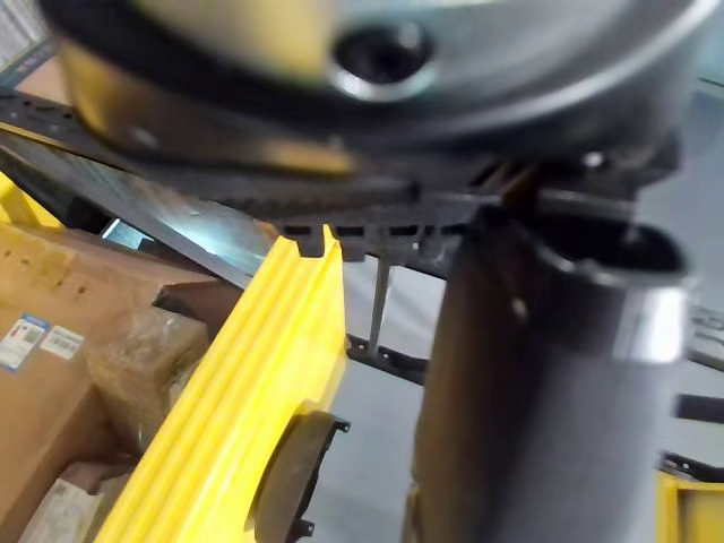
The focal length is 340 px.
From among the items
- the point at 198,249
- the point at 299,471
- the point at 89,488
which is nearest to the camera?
the point at 299,471

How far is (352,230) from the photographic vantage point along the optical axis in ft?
0.254

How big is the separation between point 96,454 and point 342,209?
522mm

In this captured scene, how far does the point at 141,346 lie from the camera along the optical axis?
0.371 m

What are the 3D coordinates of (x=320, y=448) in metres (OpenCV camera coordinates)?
(-0.055, 0.151, 0.337)

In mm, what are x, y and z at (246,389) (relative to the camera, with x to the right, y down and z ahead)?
(-83, 60, 216)

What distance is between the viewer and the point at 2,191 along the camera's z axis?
1.566 feet

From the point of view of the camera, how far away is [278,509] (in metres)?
0.310

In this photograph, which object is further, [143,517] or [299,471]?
[299,471]

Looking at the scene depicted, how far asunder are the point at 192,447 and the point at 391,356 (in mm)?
531

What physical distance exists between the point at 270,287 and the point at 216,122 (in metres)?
0.210

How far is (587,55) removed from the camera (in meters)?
0.040

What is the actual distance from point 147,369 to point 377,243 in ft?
1.222

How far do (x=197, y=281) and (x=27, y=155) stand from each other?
10.46 inches

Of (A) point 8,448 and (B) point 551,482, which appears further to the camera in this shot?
(A) point 8,448

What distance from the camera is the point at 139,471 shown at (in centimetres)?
19.6

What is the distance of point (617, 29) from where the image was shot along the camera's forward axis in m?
0.039

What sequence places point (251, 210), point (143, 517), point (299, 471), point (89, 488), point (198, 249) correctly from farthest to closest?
point (198, 249)
point (89, 488)
point (299, 471)
point (143, 517)
point (251, 210)

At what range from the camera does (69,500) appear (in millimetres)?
354

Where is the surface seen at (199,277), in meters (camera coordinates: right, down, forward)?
(-0.279, -0.028, 0.534)

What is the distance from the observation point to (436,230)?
0.251 ft

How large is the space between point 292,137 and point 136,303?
483mm

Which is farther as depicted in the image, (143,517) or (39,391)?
(39,391)
